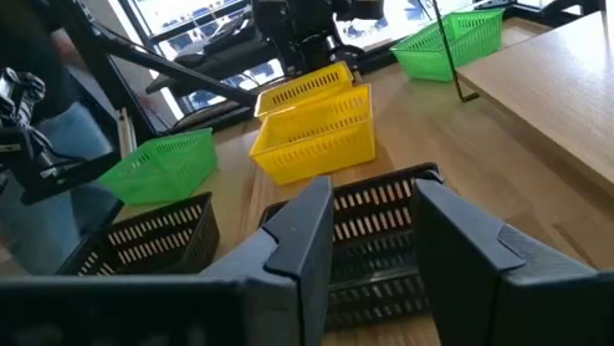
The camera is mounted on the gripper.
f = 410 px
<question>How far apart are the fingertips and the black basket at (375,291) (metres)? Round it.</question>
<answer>Close to 0.19 m.</answer>
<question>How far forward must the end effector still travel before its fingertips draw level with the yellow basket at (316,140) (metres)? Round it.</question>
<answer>0.33 m in the pointing direction.</answer>
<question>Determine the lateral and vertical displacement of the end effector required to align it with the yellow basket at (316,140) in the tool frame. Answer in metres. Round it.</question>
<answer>Move 0.03 m left and 0.12 m down.</answer>
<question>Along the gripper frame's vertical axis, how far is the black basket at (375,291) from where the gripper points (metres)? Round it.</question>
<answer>It's 0.14 m down in the gripper's frame.</answer>
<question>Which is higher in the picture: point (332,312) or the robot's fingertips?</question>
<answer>The robot's fingertips are higher in the picture.</answer>
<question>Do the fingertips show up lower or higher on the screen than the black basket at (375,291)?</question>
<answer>The fingertips are higher in the picture.</answer>
